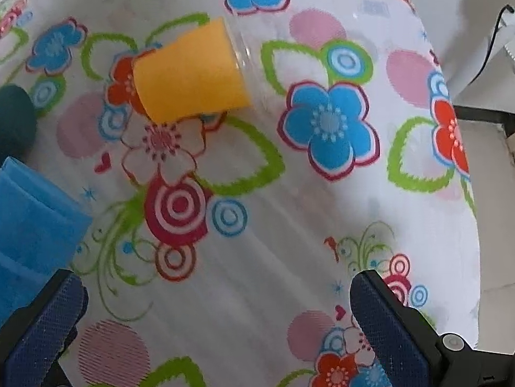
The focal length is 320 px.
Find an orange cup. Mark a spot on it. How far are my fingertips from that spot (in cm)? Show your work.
Where the fingertips would meet: at (218, 270), depth ≈ 12.9 cm
Orange cup: at (192, 72), depth ≈ 19.9 cm
Ahead = object depth − fingertip depth = 19.9 − 12.9 = 7.0 cm
Right of the fingertips ≈ -1.6 cm
Down from the fingertips ≈ -10.6 cm
Distance = √(ahead² + right² + down²) = √(7.0² + (-1.6)² + (-10.6)²) = 12.8 cm
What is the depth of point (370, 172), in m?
0.220
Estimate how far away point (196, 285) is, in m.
0.212
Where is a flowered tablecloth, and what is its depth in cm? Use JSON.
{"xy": [271, 190], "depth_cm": 22.5}
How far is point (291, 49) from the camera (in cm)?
26.1
